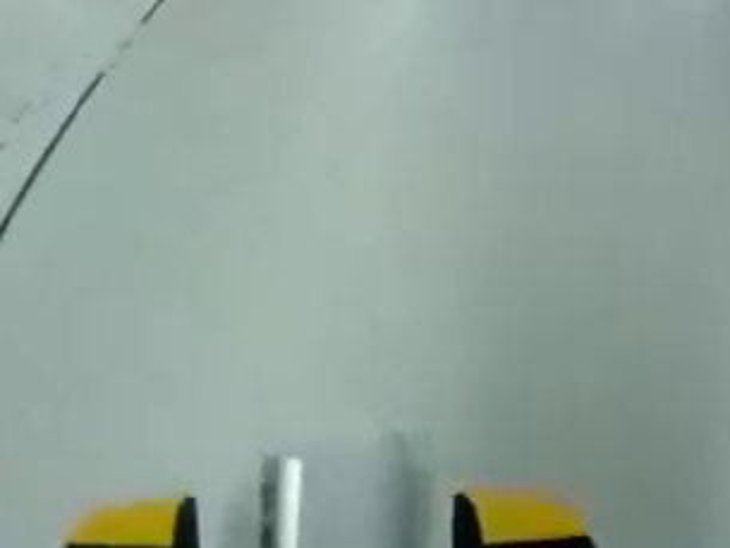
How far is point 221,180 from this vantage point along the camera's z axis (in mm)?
197

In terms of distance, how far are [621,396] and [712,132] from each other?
0.160 meters

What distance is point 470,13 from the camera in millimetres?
253

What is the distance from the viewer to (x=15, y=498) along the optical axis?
13.3 centimetres

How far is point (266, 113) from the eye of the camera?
21.5cm

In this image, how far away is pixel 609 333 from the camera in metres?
0.161

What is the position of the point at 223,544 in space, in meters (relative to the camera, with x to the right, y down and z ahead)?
(-0.040, 0.081, 0.131)

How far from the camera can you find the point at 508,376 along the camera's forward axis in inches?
6.12

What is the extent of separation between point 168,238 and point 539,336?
140mm

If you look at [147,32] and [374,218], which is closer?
[374,218]

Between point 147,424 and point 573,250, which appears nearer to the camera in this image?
point 147,424

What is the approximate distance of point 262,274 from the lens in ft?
0.575

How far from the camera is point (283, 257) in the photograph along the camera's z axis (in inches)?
7.02

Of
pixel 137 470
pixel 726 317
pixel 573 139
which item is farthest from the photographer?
pixel 573 139

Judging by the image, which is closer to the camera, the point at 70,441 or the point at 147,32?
the point at 70,441

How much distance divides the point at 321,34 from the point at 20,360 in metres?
0.212

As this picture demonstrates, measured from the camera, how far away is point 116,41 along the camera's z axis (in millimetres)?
256

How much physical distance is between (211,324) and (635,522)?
0.515ft

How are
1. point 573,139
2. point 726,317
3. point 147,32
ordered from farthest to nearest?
point 147,32 > point 573,139 > point 726,317

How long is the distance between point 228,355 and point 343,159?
9.1cm

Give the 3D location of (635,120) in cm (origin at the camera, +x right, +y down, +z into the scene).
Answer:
(13.3, -7.3, 21.2)

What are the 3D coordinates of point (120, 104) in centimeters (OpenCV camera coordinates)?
(-12.3, -8.7, 22.5)

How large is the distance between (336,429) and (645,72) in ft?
0.791
